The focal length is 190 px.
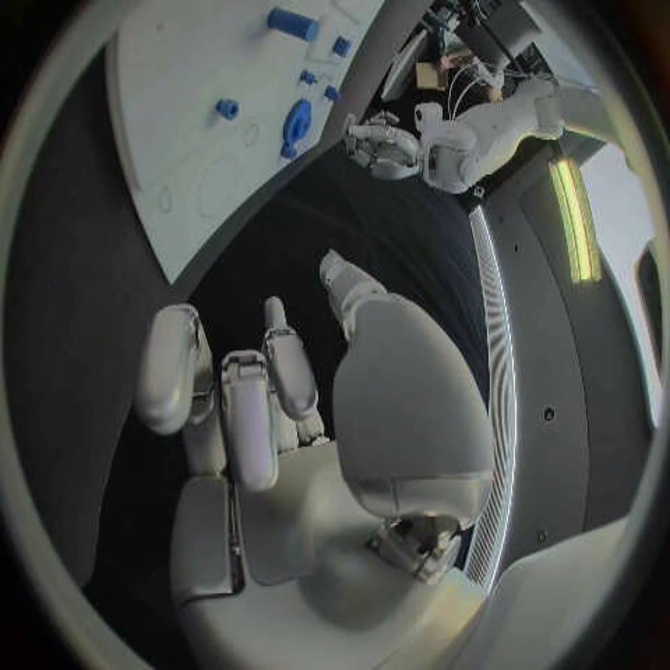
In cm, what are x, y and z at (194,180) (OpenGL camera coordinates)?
(-12.6, 11.5, -12.6)

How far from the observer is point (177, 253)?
0.156 metres

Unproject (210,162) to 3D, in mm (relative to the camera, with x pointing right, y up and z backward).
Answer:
(-115, 133, -131)

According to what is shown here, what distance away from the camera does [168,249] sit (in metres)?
0.138

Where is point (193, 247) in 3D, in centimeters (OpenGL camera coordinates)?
(-16.1, 8.2, -17.9)

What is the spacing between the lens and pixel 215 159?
0.135 metres

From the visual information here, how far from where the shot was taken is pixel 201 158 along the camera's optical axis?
117 mm

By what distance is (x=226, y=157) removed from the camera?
0.147m

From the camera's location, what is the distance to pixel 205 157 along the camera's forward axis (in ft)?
0.397

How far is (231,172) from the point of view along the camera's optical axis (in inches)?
6.68

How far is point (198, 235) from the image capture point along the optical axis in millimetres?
178

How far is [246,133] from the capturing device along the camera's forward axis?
149 mm
